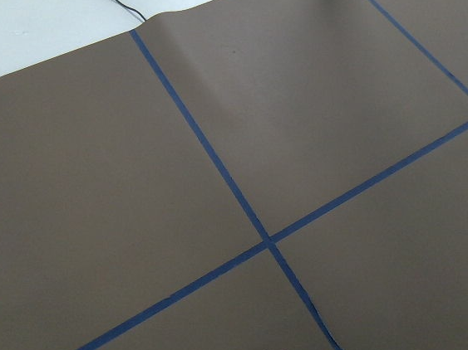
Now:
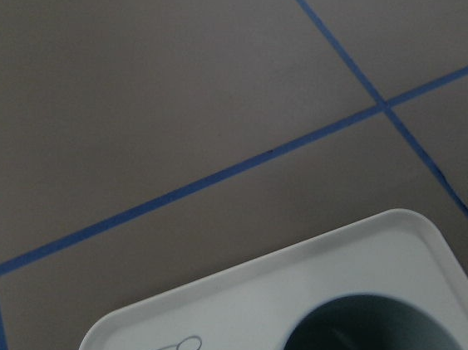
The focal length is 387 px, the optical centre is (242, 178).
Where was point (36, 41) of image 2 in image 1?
out of view
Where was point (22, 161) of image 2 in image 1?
out of view
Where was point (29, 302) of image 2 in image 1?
out of view
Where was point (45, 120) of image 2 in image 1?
out of view
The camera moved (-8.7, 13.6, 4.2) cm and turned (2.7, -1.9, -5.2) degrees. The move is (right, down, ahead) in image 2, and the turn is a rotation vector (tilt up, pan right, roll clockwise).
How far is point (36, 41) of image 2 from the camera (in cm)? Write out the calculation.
Same point in image 1: out of view, so can't triangulate
Depth ~ 39.7 cm
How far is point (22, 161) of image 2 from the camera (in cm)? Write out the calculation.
Same point in image 1: out of view, so can't triangulate
Depth ~ 34.2 cm
